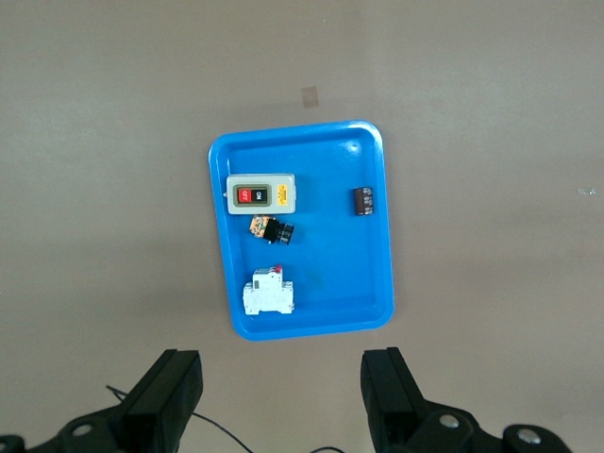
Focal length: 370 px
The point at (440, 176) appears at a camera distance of 0.588 metres.
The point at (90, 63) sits 0.551 metres from the camera.
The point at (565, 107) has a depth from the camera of 0.572 metres.
